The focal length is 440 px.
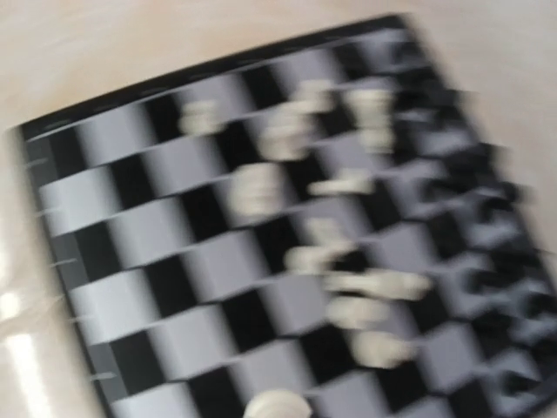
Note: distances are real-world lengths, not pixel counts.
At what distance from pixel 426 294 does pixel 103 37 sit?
0.888 feet

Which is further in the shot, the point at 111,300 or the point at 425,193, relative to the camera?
the point at 425,193

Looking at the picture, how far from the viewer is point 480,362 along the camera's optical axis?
0.235 metres

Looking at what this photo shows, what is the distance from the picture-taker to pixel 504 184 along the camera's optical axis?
27.1 centimetres

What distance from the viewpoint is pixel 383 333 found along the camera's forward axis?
0.769ft

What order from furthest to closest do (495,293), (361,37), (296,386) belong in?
(361,37) → (495,293) → (296,386)

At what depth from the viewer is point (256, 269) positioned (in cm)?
23.8

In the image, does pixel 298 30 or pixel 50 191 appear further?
pixel 298 30

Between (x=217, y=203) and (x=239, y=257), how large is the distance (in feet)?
0.108

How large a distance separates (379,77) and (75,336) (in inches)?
9.50

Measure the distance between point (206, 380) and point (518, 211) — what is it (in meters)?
0.216

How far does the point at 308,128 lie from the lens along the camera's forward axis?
0.265 metres

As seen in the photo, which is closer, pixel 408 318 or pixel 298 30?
pixel 408 318

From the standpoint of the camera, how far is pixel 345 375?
0.743ft

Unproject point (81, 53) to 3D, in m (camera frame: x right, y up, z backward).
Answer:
(-0.133, 0.108, -0.283)

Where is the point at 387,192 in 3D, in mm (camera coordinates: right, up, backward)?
(67, 10, -258)

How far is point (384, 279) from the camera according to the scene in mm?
239

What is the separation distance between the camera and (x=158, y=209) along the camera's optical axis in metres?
0.242

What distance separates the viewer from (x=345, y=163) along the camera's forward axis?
26.1 centimetres

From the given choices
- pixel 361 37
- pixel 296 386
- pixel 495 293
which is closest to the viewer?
pixel 296 386

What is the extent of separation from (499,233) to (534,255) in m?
0.029

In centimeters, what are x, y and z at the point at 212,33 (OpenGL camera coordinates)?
(-4.3, 12.3, -29.8)

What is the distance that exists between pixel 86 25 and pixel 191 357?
0.779ft
